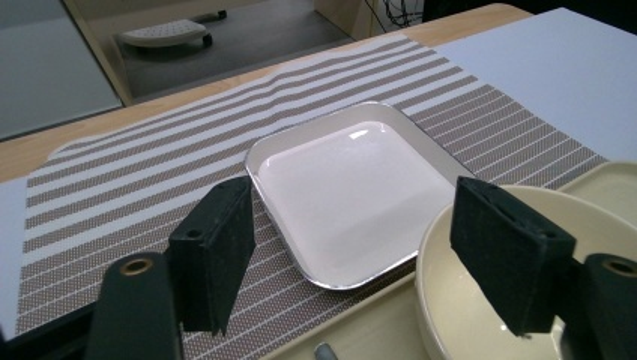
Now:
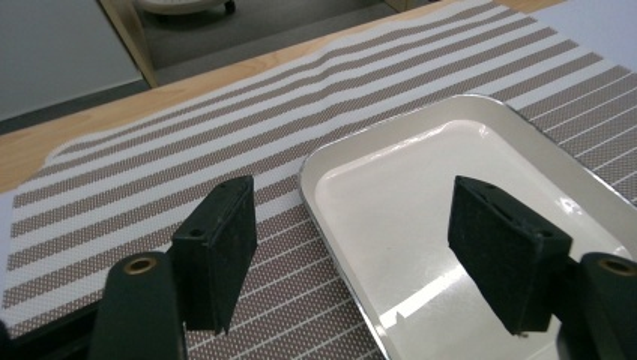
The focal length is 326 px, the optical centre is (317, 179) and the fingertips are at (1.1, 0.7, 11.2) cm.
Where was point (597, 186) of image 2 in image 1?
[455, 165]
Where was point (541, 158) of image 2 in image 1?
[420, 146]
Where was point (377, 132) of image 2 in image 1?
[305, 129]
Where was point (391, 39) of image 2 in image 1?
[327, 65]
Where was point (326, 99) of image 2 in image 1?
[272, 108]
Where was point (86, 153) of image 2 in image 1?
[83, 150]
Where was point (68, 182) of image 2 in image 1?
[70, 169]
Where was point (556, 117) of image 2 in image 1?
[437, 119]
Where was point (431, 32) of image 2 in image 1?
[358, 60]
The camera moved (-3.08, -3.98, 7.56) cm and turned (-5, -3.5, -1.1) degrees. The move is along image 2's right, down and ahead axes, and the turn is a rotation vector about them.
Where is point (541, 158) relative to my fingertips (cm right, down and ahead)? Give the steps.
Match in image 1: (420, 146)
Lens distortion: small
Corrected for the turn = (420, 146) rotated by (5, 3.5, 1.1) degrees = (445, 118)
Disparity in x = 445 - 541 = -96 px
Pixels from centre = 445 - 317 = 128 px
Depth = (focal length * move right - pixels from centre * move ahead) / disparity = (326 * (-3.08) - 128 * 7.56) / (-96) = (-1004.08 - 967.68) / (-96) = -1971.76 / (-96) = 20.5 cm
Right of the camera = (x - centre x) * depth / focal length = (541 - 317) * 20.5 / 326 = 14.1 cm
Down from the camera = (y - centre y) * depth / focal length = (158 - 179) * 20.5 / 326 = -1.3 cm
Offset = (right, down, depth) - fingertips = (14.1, -1.3, 20.5) - (1.1, 0.7, 11.2) = (13.0, -2.0, 9.3) cm
If I closed now, would that point be between the fingertips? no
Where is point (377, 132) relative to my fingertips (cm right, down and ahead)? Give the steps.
Match in image 1: (305, 129)
Lens distortion: small
Corrected for the turn = (305, 129) rotated by (5, 3.5, 1.1) degrees = (326, 99)
Disparity in x = 326 - 377 = -51 px
Pixels from centre = 326 - 317 = 9 px
Depth = (focal length * move right - pixels from centre * move ahead) / disparity = (326 * (-3.08) - 9 * 7.56) / (-51) = (-1004.08 - 68.04) / (-51) = -1072.12 / (-51) = 21.0 cm
Right of the camera = (x - centre x) * depth / focal length = (377 - 317) * 21.0 / 326 = 3.9 cm
Down from the camera = (y - centre y) * depth / focal length = (132 - 179) * 21.0 / 326 = -3.0 cm
Offset = (right, down, depth) - fingertips = (3.9, -3.0, 21.0) - (1.1, 0.7, 11.2) = (2.8, -3.7, 9.8) cm
If I closed now, would that point be between the fingertips? no
